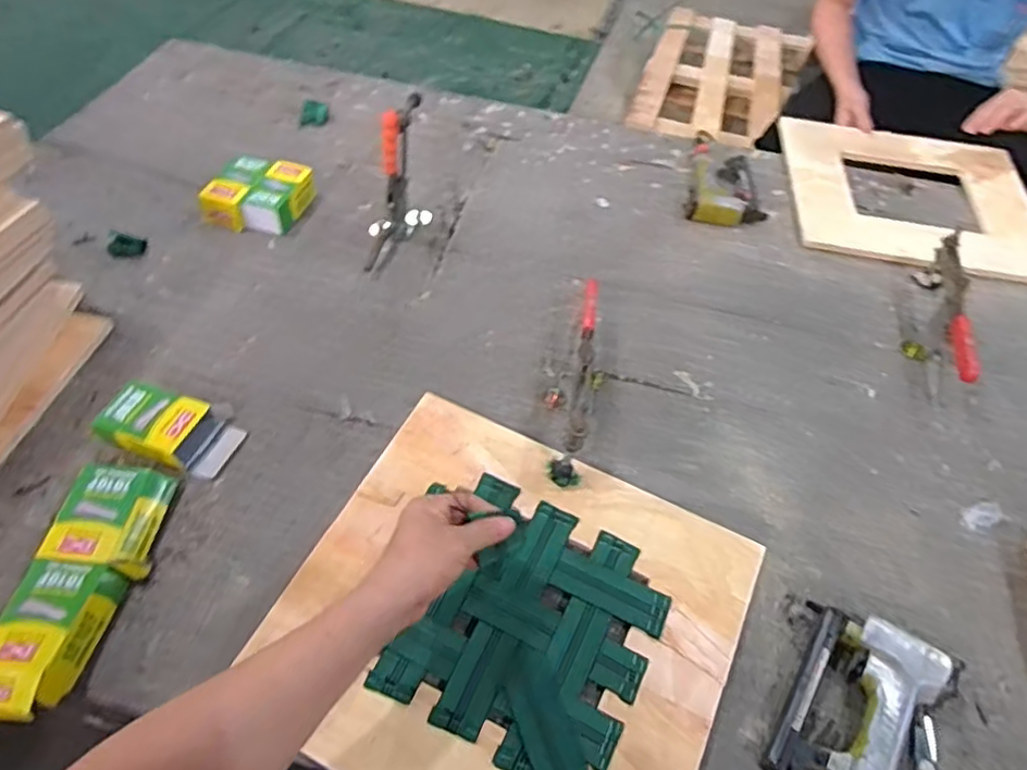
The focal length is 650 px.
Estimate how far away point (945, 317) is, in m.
0.917
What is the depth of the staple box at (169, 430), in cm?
77.9
